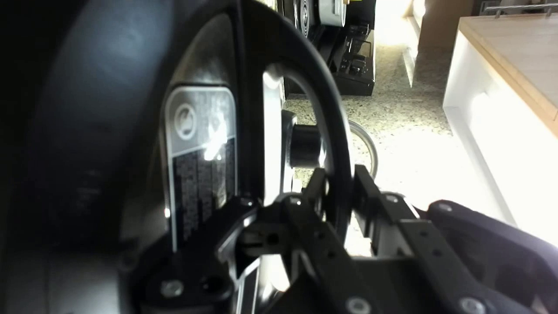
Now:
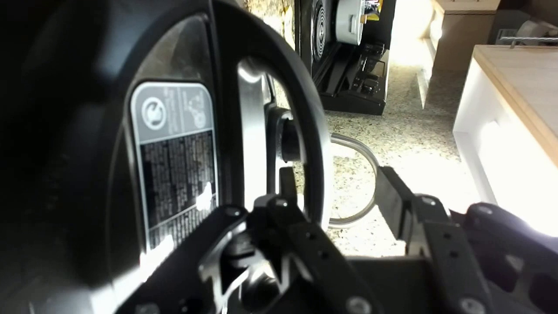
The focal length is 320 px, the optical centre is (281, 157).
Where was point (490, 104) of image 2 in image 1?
[478, 76]
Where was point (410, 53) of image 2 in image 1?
[395, 32]
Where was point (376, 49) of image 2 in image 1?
[361, 30]
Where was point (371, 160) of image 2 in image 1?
[366, 140]
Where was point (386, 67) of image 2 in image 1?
[372, 47]
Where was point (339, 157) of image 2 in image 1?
hidden
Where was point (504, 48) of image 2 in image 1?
[489, 18]
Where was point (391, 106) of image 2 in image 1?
[380, 85]
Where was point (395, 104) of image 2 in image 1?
[383, 84]
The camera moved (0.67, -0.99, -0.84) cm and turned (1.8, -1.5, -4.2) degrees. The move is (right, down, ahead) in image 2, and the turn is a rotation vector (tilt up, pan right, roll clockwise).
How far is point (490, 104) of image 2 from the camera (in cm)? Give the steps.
Match in image 1: (478, 76)
Lens distortion: small
Without the rotation = (478, 76) rotated by (-1.8, 1.5, 4.2) degrees = (493, 100)
Shift in y = 100 - 104 = -4 px, too small to triangulate
Estimated depth ≈ 82.0 cm
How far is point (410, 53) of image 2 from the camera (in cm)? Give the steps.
Match in image 1: (395, 32)
Lens distortion: small
Without the rotation = (395, 32) rotated by (-1.8, 1.5, 4.2) degrees = (412, 51)
Shift in x = 412 - 410 = 2 px, too small to triangulate
Estimated depth ≈ 199.1 cm
